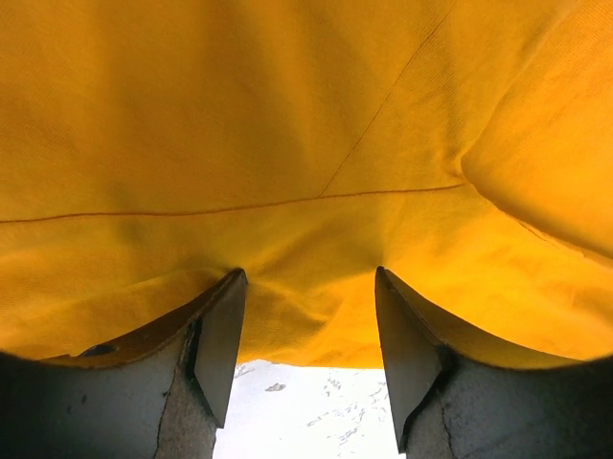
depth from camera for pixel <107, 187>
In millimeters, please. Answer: approx. 118 millimeters
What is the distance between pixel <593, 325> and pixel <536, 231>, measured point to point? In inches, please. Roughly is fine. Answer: approx. 4 inches
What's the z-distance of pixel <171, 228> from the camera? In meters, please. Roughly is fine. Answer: approx. 0.13 meters
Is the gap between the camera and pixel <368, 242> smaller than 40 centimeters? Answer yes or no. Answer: yes
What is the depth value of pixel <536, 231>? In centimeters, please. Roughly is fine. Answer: approx. 17 centimeters
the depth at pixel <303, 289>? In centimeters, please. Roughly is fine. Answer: approx. 16 centimeters
